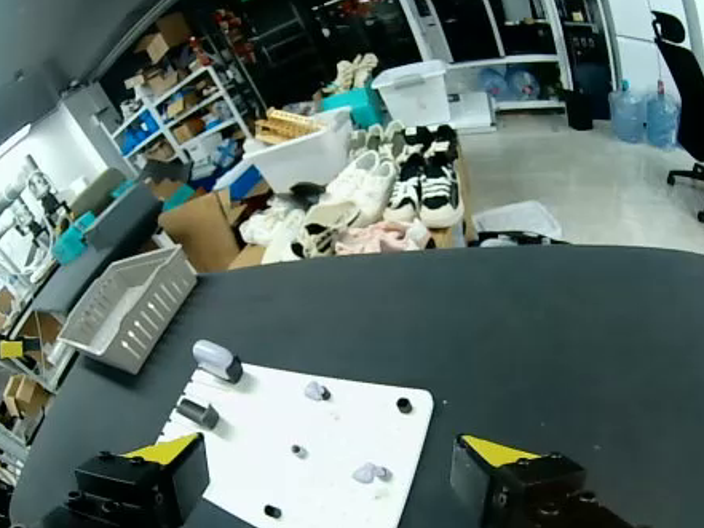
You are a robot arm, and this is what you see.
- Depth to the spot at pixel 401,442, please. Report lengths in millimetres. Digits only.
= 239
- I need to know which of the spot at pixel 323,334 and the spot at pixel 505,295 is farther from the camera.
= spot at pixel 323,334
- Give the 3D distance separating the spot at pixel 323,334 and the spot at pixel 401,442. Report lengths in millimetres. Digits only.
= 164
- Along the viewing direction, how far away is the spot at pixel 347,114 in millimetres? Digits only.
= 1242
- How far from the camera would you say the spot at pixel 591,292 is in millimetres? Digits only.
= 284
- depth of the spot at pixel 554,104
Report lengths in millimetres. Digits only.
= 2252
